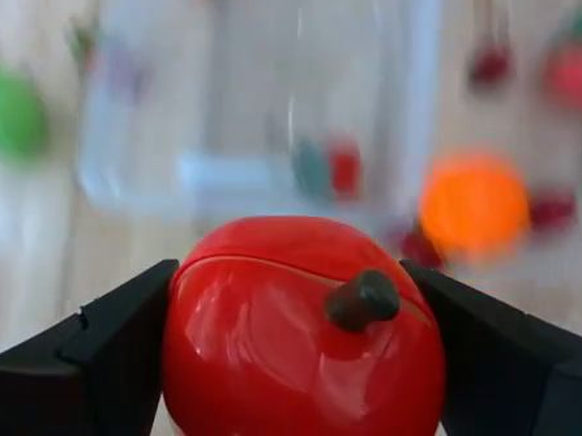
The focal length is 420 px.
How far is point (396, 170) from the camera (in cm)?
25.0
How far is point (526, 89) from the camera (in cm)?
24.0
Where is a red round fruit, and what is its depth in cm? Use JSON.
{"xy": [304, 325], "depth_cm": 7.1}
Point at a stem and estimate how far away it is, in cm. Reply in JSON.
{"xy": [362, 300], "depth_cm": 6.3}
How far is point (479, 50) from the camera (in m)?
0.250
